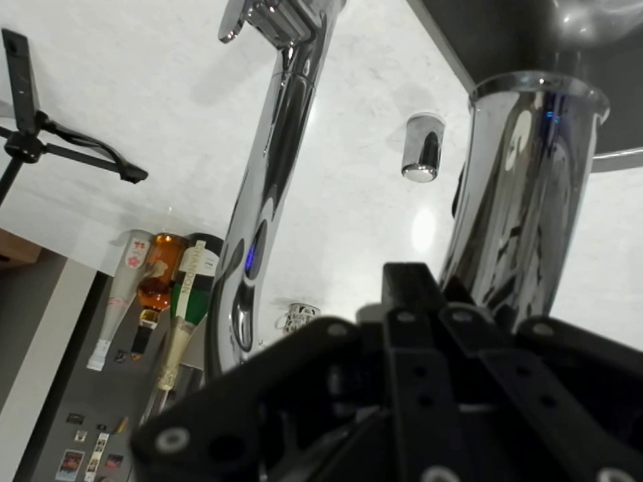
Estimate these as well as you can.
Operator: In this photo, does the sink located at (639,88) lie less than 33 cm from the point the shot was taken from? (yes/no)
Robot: no
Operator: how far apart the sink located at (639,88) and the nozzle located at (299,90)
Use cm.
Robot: 45.4
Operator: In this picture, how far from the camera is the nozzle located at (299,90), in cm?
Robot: 38.0
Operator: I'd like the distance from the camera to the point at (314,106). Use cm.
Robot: 58.6
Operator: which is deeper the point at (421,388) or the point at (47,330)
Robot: point at (47,330)
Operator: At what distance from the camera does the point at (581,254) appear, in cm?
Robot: 79.9
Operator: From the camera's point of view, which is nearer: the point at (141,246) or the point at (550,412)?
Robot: point at (550,412)
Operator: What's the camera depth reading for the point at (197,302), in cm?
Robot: 99.7
